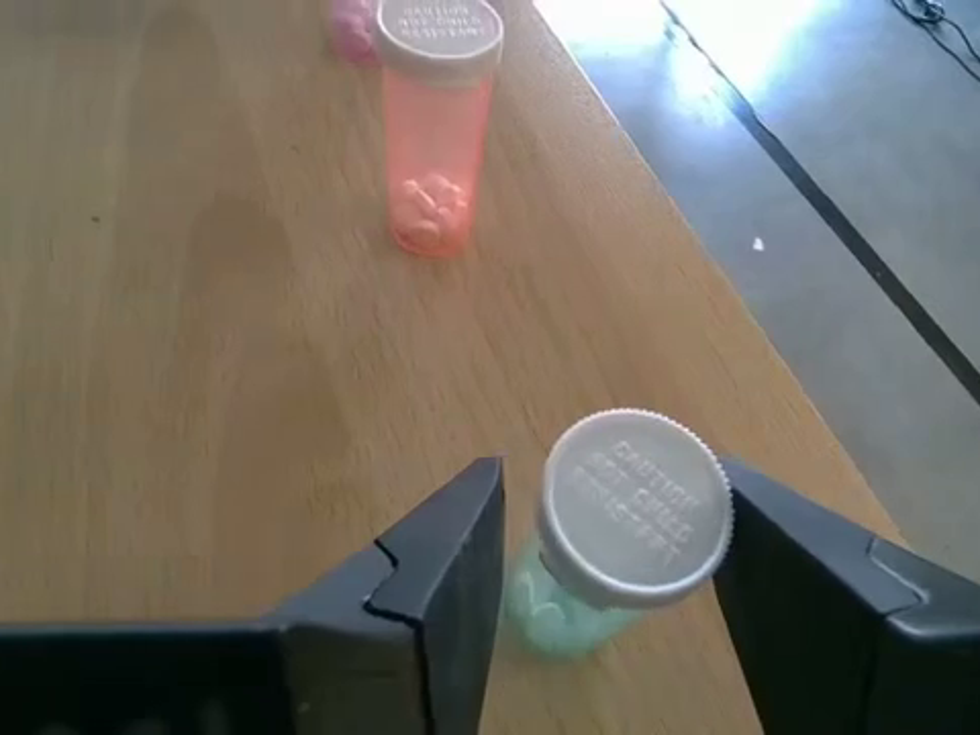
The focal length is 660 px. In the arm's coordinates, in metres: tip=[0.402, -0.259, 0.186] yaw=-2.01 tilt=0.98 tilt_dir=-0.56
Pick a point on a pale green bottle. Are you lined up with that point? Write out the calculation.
Pale green bottle: at (613, 535)
Going straight down, the gripper lands at: (615, 482)
Error right in the image ≈ -0.007 m
Error up in the image ≈ -0.018 m
Image right, in the arm's axes = (cos(yaw), sin(yaw)) = (cos(-2.01), sin(-2.01)) = (-0.425, -0.905)
Image up, in the arm's axes = (-sin(yaw), cos(yaw)) = (0.905, -0.425)
Move = error right × image right + error up × image up = -0.007 × (-0.425, -0.905) + (-0.018) × (0.905, -0.425) = (-0.013, 0.014) m
Target = tip + move = (0.402, -0.259) + (-0.013, 0.014) = (0.389, -0.245) m
Length of the move = √((-0.013)² + 0.014²) = 0.019 m
Lined up (within 0.02 m)? 0.019 < 0.02, so yes
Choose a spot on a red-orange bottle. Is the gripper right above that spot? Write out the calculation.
Red-orange bottle: at (435, 125)
Going straight down, the gripper lands at: (615, 482)
Error right in the image ≈ -0.038 m
Error up in the image ≈ 0.081 m
Image right, in the arm's axes = (cos(yaw), sin(yaw)) = (cos(-2.01), sin(-2.01)) = (-0.425, -0.905)
Image up, in the arm's axes = (-sin(yaw), cos(yaw)) = (0.905, -0.425)
Move = error right × image right + error up × image up = -0.038 × (-0.425, -0.905) + 0.081 × (0.905, -0.425) = (0.089, 0.000) m
Target = tip + move = (0.402, -0.259) + (0.089, 0.000) = (0.491, -0.259) m
Length of the move = √(0.089² + 0.000²) = 0.089 m
Lined up (within 0.02 m)? 0.089 ≥ 0.02, so no
